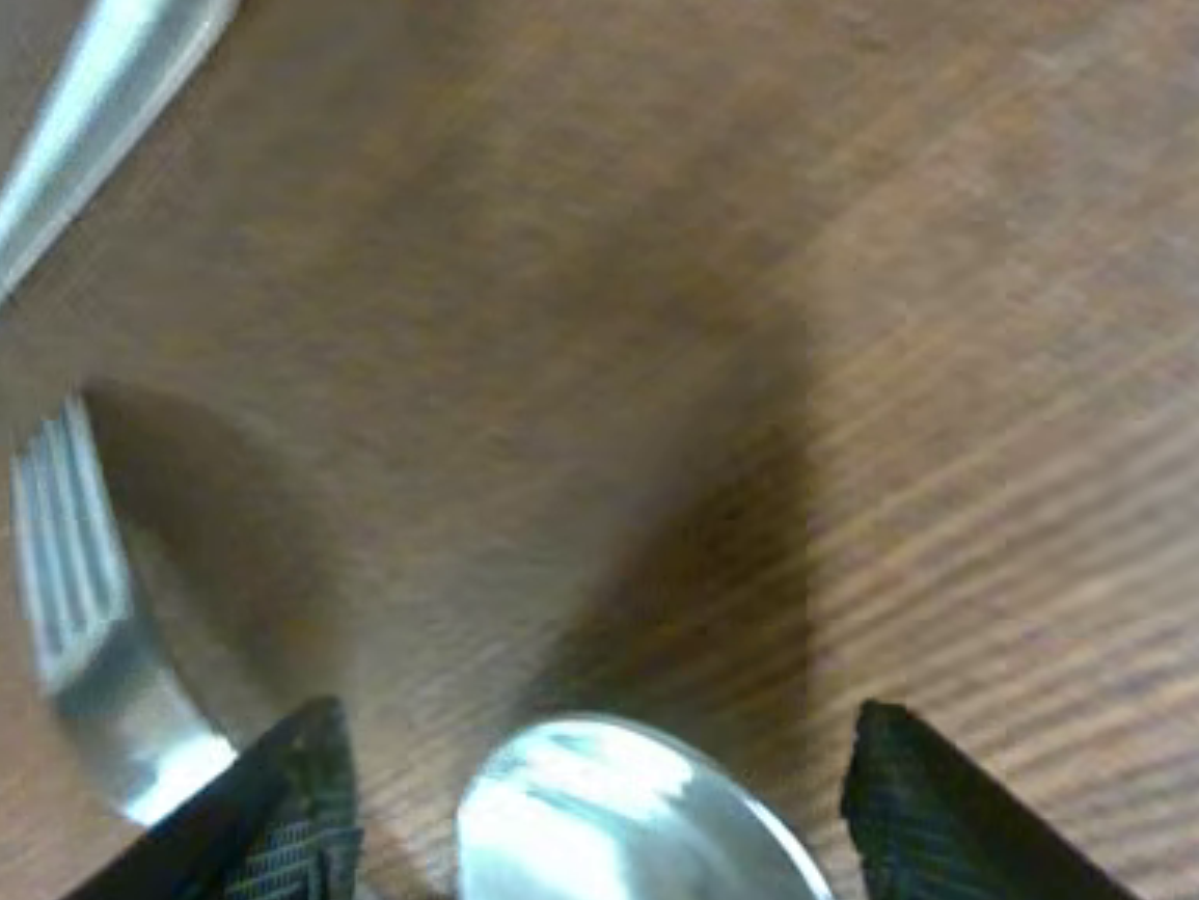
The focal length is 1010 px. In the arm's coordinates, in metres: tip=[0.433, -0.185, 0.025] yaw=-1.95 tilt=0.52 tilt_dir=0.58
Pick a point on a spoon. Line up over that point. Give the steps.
Spoon: at (639, 854)
Where the gripper would land: (698, 642)
Gap right in the image ~ -0.006 m
Gap up in the image ~ -0.026 m
Image right, in the arm's axes = (cos(yaw), sin(yaw)) = (cos(-1.95), sin(-1.95)) = (-0.370, -0.929)
Image up, in the arm's axes = (-sin(yaw), cos(yaw)) = (0.929, -0.370)
Move = gap right * image right + gap up * image up = -0.006 * (-0.370, -0.929) + (-0.026) * (0.929, -0.370) = (-0.022, 0.015) m
Goal = tip + move = (0.433, -0.185) + (-0.022, 0.015) = (0.411, -0.170) m
Distance to move = sqrt((-0.022)**2 + 0.015**2) = 0.027 m
Lined up before the move (within 0.02 m)? 0.027 >= 0.02, so no
